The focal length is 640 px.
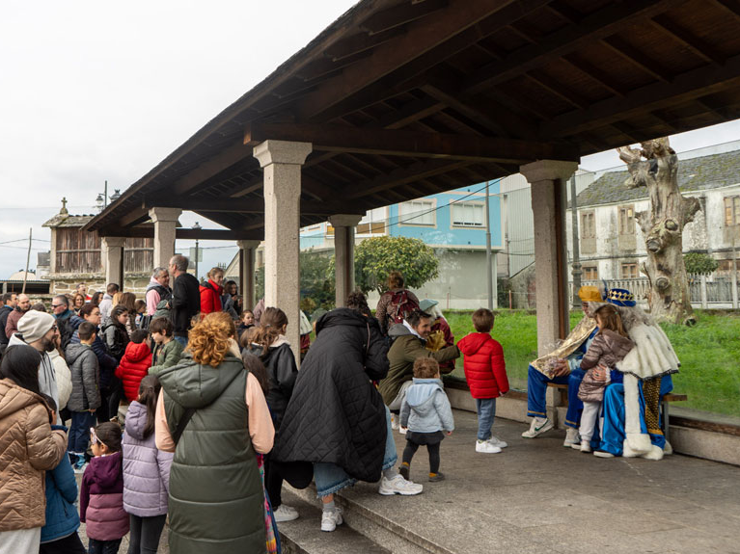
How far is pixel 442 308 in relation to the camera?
11.2 m

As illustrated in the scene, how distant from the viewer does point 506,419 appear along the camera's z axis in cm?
836

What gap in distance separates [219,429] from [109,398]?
12.9 feet

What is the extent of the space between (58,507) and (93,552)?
72 cm

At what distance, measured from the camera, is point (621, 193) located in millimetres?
8127

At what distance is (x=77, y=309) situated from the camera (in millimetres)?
9628

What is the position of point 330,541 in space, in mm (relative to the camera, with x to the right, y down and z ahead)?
(-285, 1882, 4505)

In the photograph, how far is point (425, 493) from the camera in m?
4.91

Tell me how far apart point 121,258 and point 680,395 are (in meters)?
13.8

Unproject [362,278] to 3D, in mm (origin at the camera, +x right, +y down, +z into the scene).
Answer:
(-185, 41, 14007)

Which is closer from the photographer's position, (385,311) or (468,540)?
(468,540)

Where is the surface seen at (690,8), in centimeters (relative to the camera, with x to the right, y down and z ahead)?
(269, -228, 567)

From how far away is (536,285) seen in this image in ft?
27.7

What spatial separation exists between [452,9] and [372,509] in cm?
378

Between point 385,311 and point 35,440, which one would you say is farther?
point 385,311

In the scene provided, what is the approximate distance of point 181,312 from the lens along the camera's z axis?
7.20 metres

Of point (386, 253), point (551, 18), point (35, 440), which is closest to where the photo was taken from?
point (35, 440)

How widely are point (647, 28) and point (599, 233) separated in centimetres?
276

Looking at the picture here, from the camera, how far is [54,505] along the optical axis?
341cm

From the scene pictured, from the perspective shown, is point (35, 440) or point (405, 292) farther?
point (405, 292)

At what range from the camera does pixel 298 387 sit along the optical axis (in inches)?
181

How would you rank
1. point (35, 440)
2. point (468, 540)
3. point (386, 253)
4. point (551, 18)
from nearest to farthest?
1. point (35, 440)
2. point (468, 540)
3. point (551, 18)
4. point (386, 253)

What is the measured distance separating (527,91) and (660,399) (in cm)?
373
